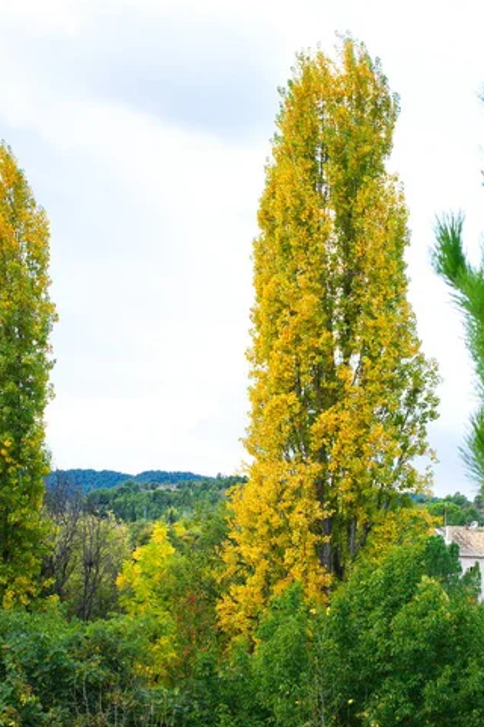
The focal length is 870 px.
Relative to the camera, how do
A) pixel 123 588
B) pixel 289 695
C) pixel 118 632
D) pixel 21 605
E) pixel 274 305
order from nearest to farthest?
pixel 289 695, pixel 118 632, pixel 274 305, pixel 21 605, pixel 123 588

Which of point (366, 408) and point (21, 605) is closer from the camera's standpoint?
point (366, 408)

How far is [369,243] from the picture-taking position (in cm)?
1144

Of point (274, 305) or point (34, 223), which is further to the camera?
point (34, 223)

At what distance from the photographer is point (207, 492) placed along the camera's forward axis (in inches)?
2706

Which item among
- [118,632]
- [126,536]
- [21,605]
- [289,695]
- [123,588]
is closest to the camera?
[289,695]

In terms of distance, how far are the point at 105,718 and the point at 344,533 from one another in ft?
14.3

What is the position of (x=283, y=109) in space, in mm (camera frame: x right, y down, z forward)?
(601, -3660, 12467)

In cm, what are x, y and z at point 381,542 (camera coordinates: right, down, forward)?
(179, 229, 1115)

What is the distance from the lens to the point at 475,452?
15.4 ft

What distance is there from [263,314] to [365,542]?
11.1ft

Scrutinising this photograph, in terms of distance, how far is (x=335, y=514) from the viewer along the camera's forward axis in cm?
1155

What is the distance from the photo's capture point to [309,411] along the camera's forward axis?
11747 mm

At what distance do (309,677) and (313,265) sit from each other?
5407 millimetres

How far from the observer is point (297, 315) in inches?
454

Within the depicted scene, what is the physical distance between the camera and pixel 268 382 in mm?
11802

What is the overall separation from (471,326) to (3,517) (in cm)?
1286

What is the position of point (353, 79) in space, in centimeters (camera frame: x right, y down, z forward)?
(157, -400, 1215)

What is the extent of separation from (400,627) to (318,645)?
2.67 ft

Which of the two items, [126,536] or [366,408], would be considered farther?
[126,536]

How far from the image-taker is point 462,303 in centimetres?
475

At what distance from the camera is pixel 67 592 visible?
24497 millimetres

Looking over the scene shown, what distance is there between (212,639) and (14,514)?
445cm
